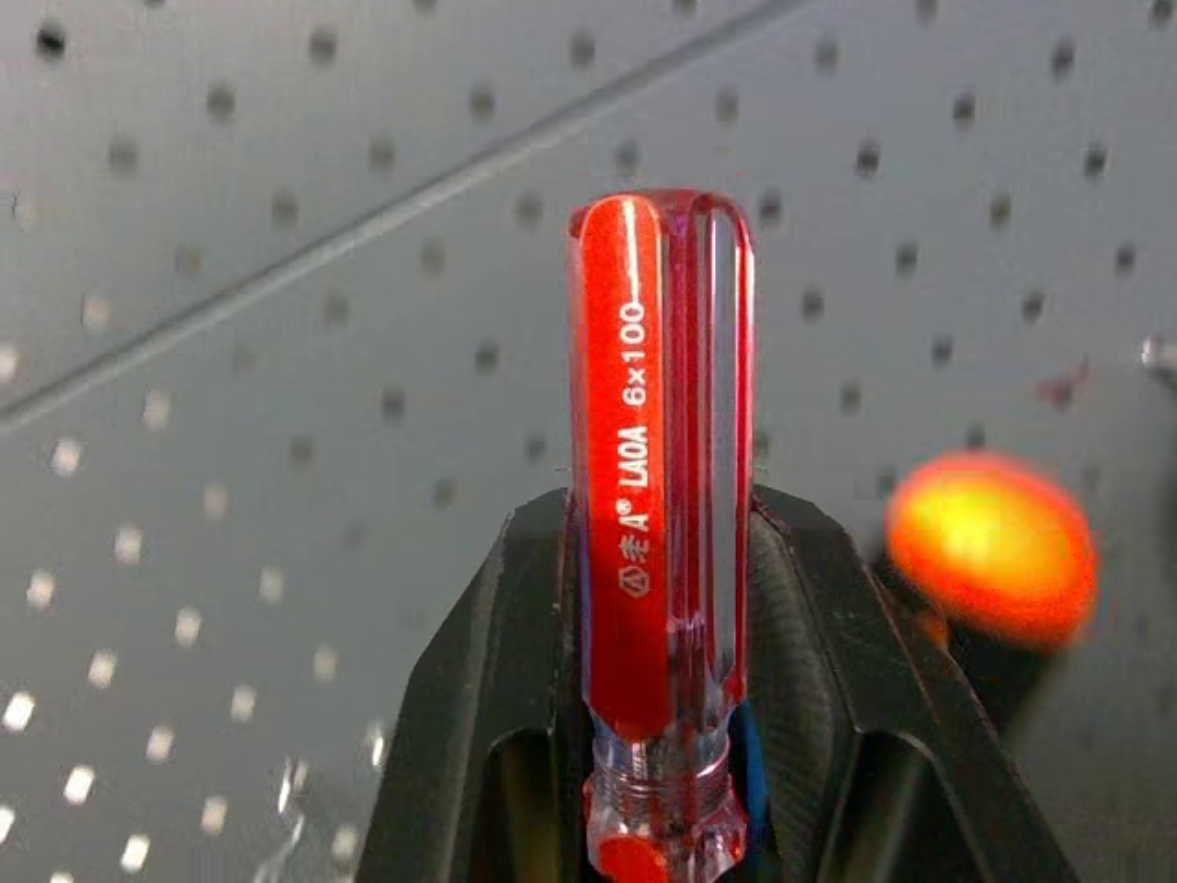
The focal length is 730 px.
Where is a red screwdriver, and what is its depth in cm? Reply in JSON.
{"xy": [662, 497], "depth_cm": 7.8}
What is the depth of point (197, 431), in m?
0.176
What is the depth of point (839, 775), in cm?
6.1
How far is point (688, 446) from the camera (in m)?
0.078
